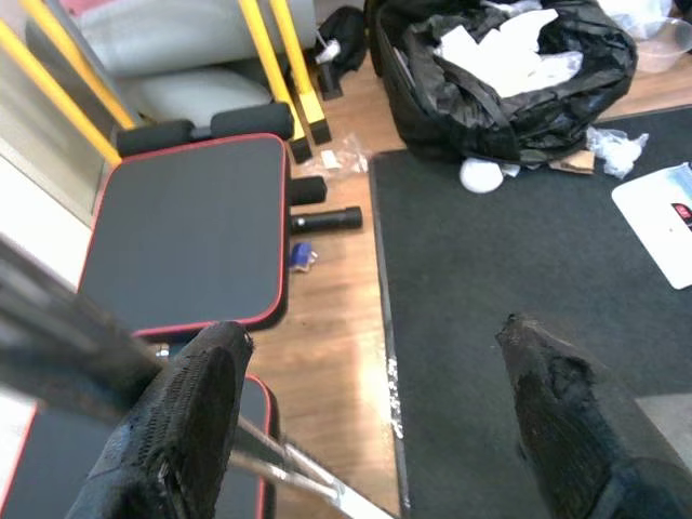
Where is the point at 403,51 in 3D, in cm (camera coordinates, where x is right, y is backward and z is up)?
(11.6, -97.3, 45.4)

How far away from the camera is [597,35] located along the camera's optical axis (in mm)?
902

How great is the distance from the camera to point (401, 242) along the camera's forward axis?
953 mm

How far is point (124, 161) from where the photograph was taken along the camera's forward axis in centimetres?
63.9

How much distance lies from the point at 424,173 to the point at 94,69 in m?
0.758

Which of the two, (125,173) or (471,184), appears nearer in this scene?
(125,173)

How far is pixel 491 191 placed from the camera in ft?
3.198

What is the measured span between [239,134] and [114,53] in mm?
536

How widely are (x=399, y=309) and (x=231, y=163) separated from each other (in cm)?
45.0

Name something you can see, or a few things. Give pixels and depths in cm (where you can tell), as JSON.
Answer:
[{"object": "white packet", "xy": [660, 205], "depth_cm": 85.4}, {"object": "black mat", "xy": [518, 249], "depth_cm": 88.4}, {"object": "pole", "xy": [64, 345]}, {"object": "full black rubbish bag", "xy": [498, 64], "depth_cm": 95.7}]

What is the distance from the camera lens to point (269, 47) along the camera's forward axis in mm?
1001

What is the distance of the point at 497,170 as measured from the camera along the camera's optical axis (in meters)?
0.964

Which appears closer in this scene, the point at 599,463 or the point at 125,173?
the point at 599,463

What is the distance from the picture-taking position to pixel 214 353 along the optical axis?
8.1 cm

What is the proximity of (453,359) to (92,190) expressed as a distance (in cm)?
98.8

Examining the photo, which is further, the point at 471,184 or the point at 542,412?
the point at 471,184

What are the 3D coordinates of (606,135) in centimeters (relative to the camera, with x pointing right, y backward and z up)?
(55.3, -94.9, 26.1)

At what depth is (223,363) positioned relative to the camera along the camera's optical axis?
0.271ft
